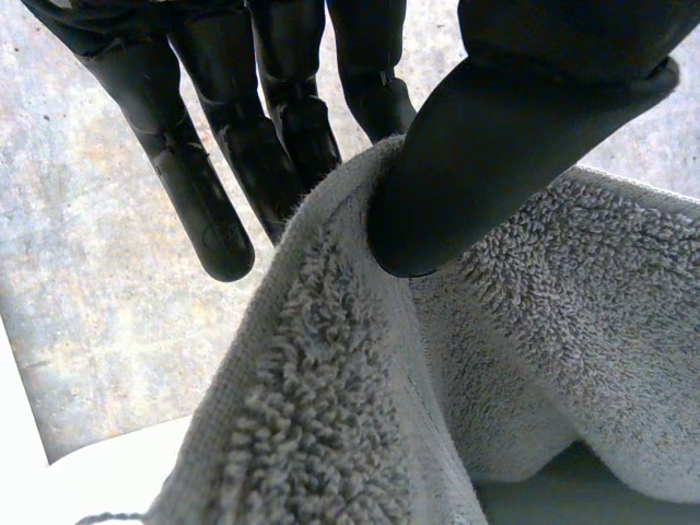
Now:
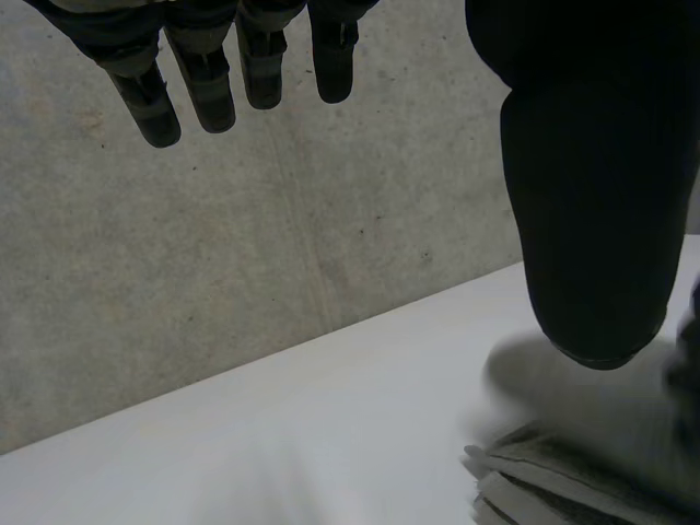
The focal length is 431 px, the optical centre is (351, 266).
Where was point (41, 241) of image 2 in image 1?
[148, 243]
